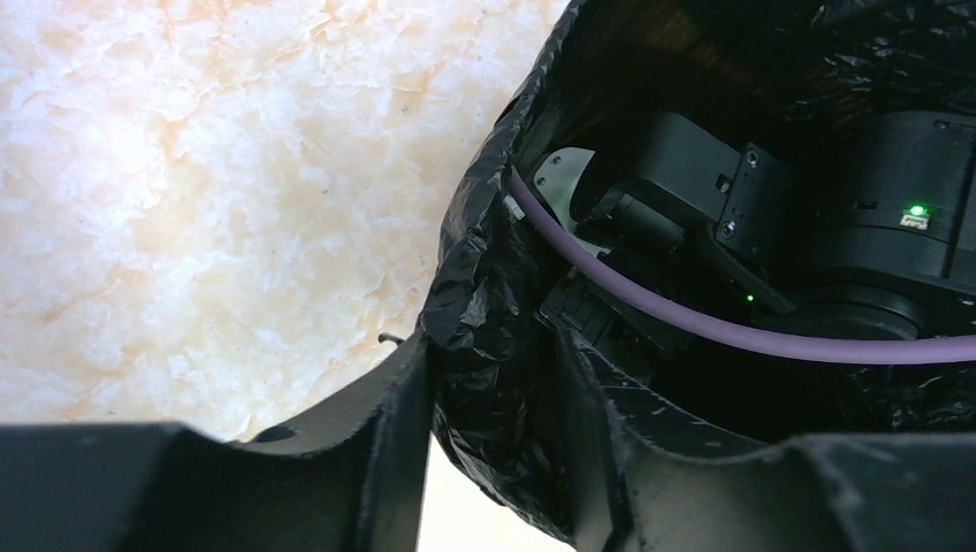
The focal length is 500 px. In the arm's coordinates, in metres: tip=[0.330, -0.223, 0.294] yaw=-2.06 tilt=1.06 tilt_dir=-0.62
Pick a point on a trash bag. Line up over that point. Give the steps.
Trash bag: pixel (774, 69)
Where the gripper would land: (423, 355)
Error right in the image ≈ 0.151 m
Error up in the image ≈ 0.137 m
Image right, in the arm's axes = (cos(yaw), sin(yaw)) = (cos(-2.06), sin(-2.06)) = (-0.470, -0.883)
Image up, in the arm's axes = (-sin(yaw), cos(yaw)) = (0.883, -0.470)
Move = error right × image right + error up × image up = 0.151 × (-0.470, -0.883) + 0.137 × (0.883, -0.470) = (0.050, -0.198) m
New position = tip + move = (0.330, -0.223) + (0.050, -0.198) = (0.380, -0.421) m
Distance to move = √(0.050² + (-0.198)²) = 0.204 m
Lined up already (within 0.02 m)? 0.204 ≥ 0.02, so no
